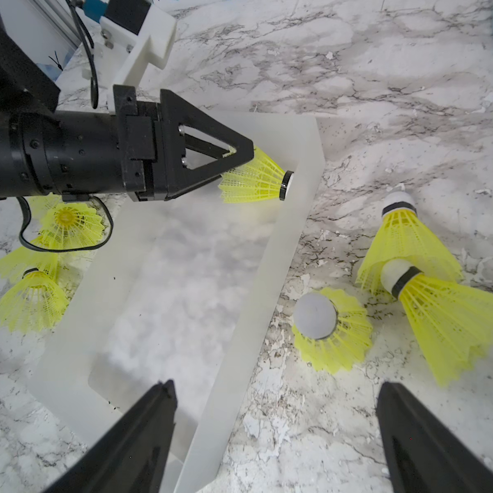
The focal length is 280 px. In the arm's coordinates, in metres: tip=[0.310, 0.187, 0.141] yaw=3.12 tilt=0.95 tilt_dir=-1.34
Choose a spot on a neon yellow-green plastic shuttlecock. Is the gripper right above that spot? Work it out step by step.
Neon yellow-green plastic shuttlecock: at (330, 329)
Where the gripper would land: (325, 393)
Offset right in the image ≈ 0.015 m
Offset up in the image ≈ 0.033 m
Image right, in the arm's axes = (cos(yaw), sin(yaw)) = (cos(3.12), sin(3.12)) = (-1.000, 0.022)
Image up, in the arm's axes = (-sin(yaw), cos(yaw)) = (-0.022, -1.000)
Move = offset right × image right + offset up × image up = 0.015 × (-1.000, 0.022) + 0.033 × (-0.022, -1.000) = (-0.016, -0.033) m
Goal = tip + move = (0.310, 0.187) + (-0.016, -0.033) = (0.294, 0.154) m
Distance to move = √((-0.016)² + (-0.033)²) = 0.037 m
Lined up (within 0.02 m)? 0.037 ≥ 0.02, so no
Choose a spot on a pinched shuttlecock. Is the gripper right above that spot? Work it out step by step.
Pinched shuttlecock: at (459, 317)
Where the gripper would land: (325, 393)
Offset right in the image ≈ 0.088 m
Offset up in the image ≈ 0.041 m
Image right, in the arm's axes = (cos(yaw), sin(yaw)) = (cos(3.12), sin(3.12)) = (-1.000, 0.022)
Image up, in the arm's axes = (-sin(yaw), cos(yaw)) = (-0.022, -1.000)
Move = offset right × image right + offset up × image up = 0.088 × (-1.000, 0.022) + 0.041 × (-0.022, -1.000) = (-0.089, -0.039) m
Goal = tip + move = (0.310, 0.187) + (-0.089, -0.039) = (0.221, 0.148) m
Distance to move = √((-0.089)² + (-0.039)²) = 0.097 m
Lined up (within 0.02 m)? 0.097 ≥ 0.02, so no
